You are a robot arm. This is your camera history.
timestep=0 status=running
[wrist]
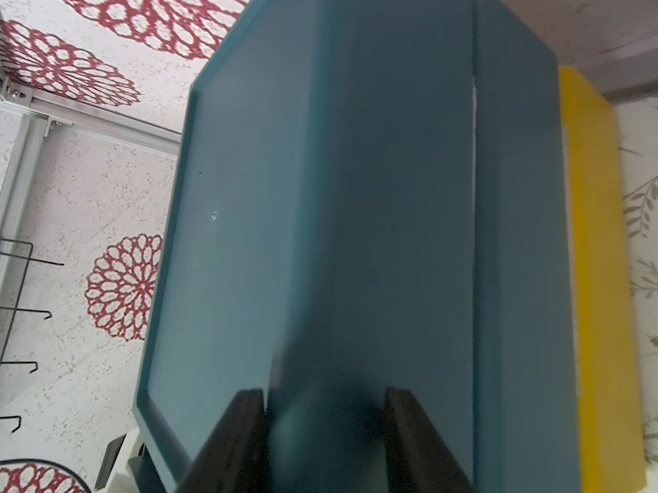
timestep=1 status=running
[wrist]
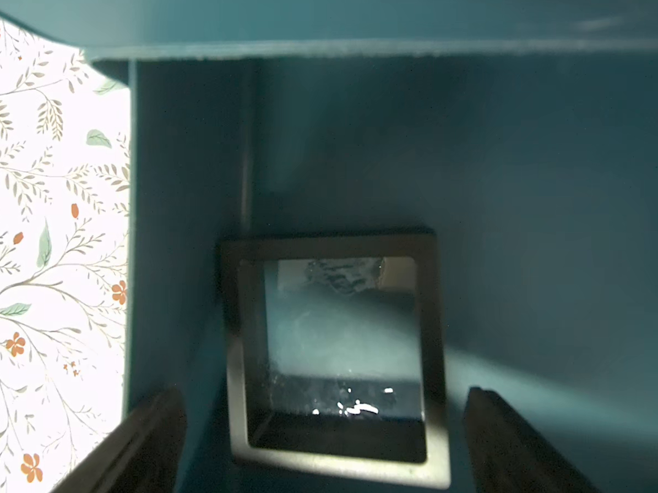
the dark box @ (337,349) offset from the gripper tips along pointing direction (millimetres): 33
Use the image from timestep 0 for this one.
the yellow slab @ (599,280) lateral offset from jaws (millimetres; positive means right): 135
